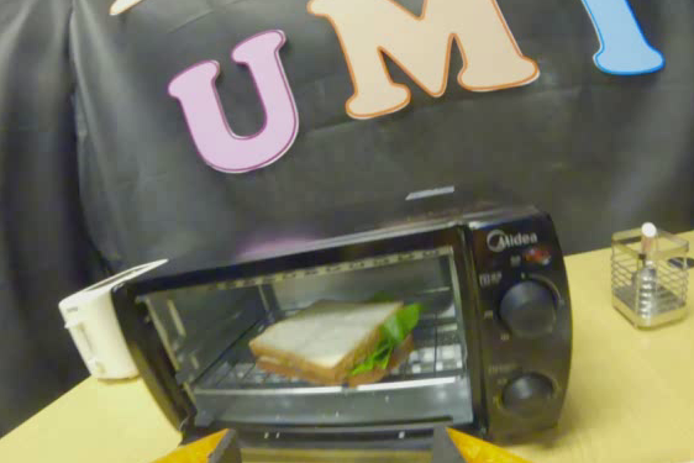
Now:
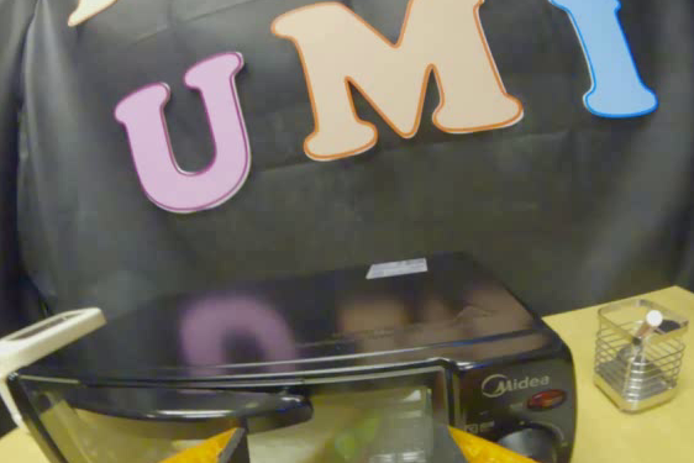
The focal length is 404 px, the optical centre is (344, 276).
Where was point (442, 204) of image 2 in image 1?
[473, 155]
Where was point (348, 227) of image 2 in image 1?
[390, 177]
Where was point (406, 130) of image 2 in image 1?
[436, 90]
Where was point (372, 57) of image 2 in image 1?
[399, 29]
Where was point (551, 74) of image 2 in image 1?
[562, 38]
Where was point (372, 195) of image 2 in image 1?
[409, 148]
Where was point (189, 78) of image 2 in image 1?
[236, 54]
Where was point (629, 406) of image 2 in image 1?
[642, 322]
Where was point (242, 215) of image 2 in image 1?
[293, 171]
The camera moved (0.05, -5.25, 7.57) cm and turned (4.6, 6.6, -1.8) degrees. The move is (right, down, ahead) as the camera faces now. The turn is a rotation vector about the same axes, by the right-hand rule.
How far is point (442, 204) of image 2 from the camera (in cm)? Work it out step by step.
In image 1: (473, 155)
Lens distortion: too large to triangulate
Depth ≈ 59.9 cm
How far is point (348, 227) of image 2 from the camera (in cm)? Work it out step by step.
In image 1: (390, 177)
Lens distortion: too large to triangulate
Depth ≈ 63.7 cm
